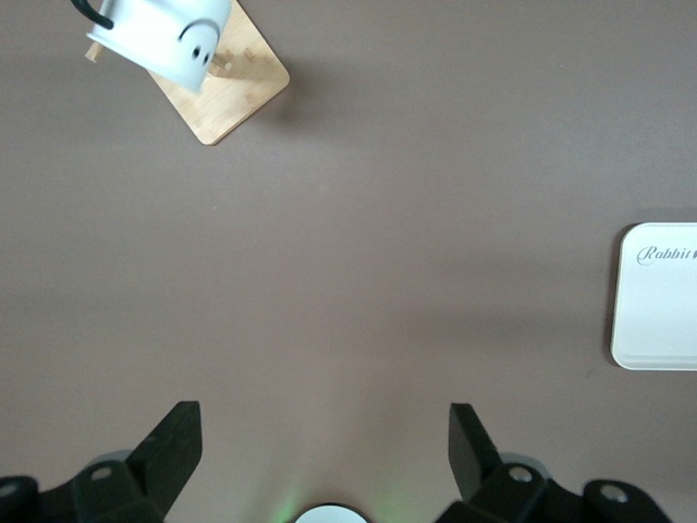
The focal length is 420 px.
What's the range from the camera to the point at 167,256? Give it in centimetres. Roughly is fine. 65 centimetres
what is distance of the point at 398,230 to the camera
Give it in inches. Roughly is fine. 25 inches
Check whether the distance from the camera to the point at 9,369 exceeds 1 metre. nope
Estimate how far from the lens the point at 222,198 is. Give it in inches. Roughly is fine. 25 inches
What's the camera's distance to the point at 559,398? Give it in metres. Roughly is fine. 0.65 metres
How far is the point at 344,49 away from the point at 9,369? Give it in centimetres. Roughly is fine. 74 centimetres
